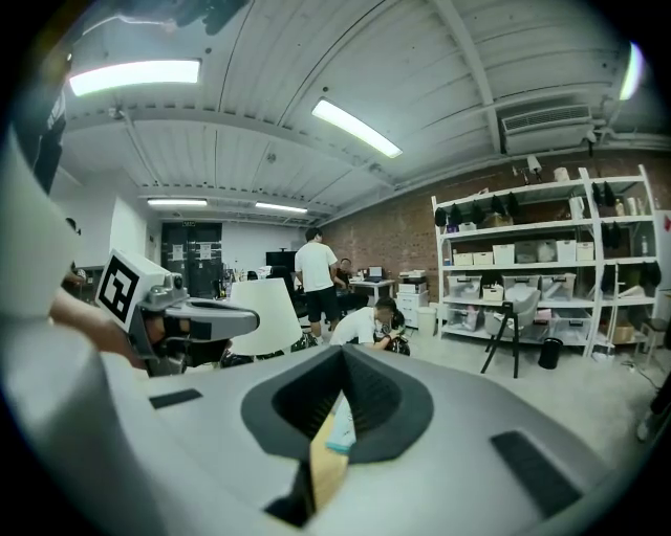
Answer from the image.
Is point column 291, row 254 or is point column 322, row 298 the farther one from the camera?
Point column 291, row 254.
Given point column 466, row 239 and point column 427, row 224, return the one closer to the camera.
Point column 466, row 239.
Estimate how far point column 280, row 232 lies from point column 466, row 239 in the physical scene. I need it in centimeters.
496 cm.
Give me the depth of point column 280, row 232. I need it in centimeters.
499 cm.
which one closer to camera, point column 229, row 135 or point column 199, row 292?
Point column 229, row 135.
